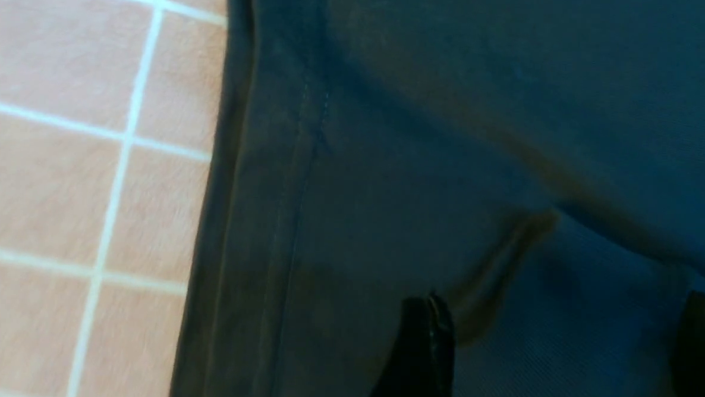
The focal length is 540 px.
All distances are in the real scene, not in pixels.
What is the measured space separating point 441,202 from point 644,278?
0.249 feet

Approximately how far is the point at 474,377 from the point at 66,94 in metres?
0.149

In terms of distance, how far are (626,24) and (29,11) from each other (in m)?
0.180

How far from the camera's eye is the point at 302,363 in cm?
16.5

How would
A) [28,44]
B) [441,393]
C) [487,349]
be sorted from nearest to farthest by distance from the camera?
[441,393], [28,44], [487,349]

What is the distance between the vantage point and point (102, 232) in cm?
15.6

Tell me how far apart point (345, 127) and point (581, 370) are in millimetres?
112

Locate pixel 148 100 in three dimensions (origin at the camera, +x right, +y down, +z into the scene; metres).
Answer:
(-0.058, -0.028, 0.156)

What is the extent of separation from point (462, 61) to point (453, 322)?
0.083 metres

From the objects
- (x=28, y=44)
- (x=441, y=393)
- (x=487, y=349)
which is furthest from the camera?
(x=487, y=349)

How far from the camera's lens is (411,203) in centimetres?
16.7

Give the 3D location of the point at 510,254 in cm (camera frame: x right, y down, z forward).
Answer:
(5.1, 1.8, 17.4)

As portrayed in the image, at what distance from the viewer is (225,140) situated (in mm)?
158

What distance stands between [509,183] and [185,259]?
0.103m

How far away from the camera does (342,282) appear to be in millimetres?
166

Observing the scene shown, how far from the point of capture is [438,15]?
16.4 cm

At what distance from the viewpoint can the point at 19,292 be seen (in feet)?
0.503

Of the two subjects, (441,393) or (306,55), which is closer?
(441,393)

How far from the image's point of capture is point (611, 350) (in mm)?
179

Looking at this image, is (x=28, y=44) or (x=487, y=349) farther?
(x=487, y=349)

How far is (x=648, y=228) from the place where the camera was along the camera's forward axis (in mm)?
180

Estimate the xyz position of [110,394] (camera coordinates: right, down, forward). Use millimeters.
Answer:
(-71, 57, 159)

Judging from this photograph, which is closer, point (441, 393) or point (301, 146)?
point (441, 393)
